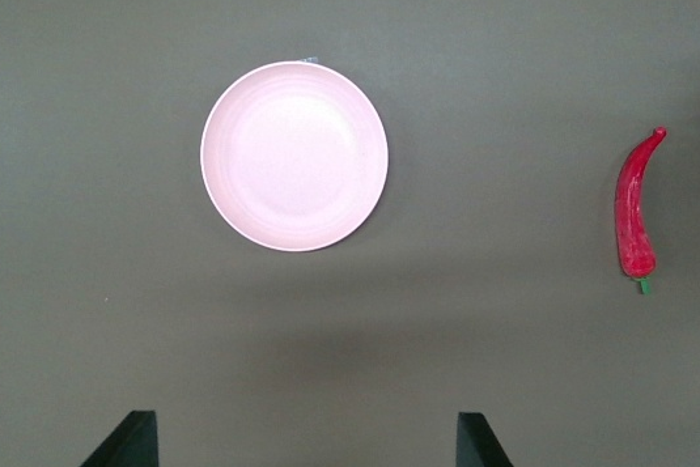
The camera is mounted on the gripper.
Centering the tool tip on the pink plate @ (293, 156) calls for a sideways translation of 0.041 m left.
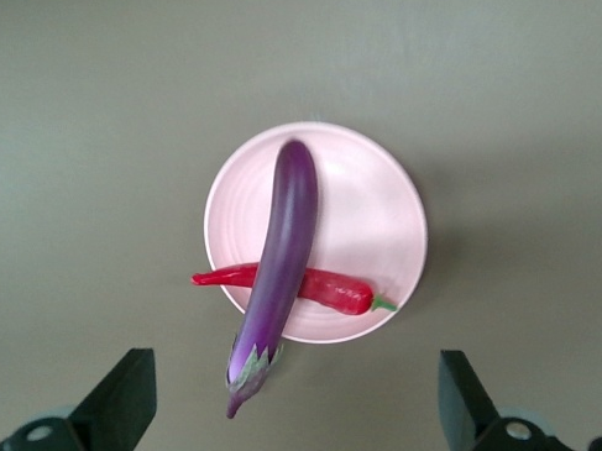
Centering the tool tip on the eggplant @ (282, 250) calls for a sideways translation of 0.032 m left.
